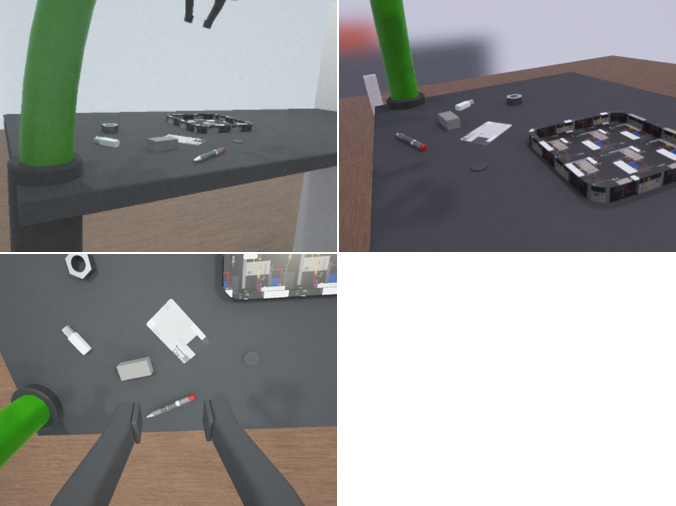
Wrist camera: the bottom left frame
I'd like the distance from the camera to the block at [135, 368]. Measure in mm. It's 343 millimetres away.
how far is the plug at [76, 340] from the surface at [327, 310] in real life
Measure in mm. 366 millimetres or so.
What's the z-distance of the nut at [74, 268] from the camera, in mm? I'd estimate 302 millimetres.
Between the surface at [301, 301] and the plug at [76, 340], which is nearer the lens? Going with the surface at [301, 301].
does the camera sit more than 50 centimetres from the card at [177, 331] No
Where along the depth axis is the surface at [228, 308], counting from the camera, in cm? About 30.7 centimetres from the camera.
